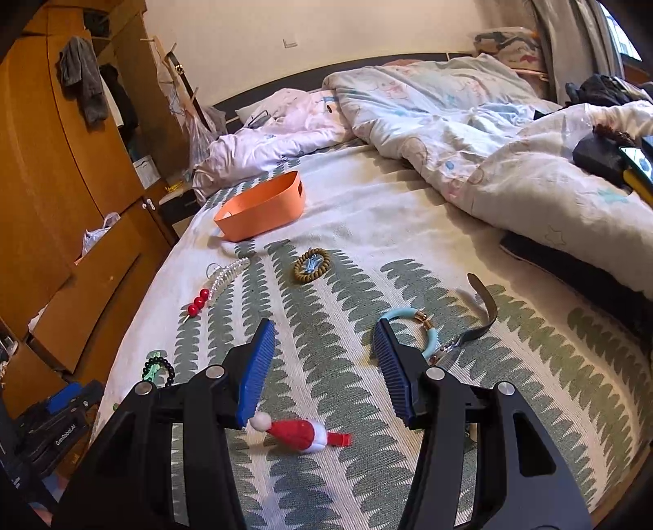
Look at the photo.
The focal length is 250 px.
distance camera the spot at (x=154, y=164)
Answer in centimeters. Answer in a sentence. The z-distance from the camera to the spot at (x=154, y=164) is 156.3cm.
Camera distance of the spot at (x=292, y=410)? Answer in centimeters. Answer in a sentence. The spot at (x=292, y=410) has a depth from the camera of 20.2cm.
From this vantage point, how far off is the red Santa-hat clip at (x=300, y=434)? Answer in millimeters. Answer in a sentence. The red Santa-hat clip at (x=300, y=434) sits 159mm from the camera.
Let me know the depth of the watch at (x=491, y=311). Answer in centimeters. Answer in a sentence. From where the picture was taken, the watch at (x=491, y=311) is about 20.4cm away.
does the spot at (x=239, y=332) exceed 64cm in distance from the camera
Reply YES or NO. NO
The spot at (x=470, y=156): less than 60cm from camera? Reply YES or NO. YES
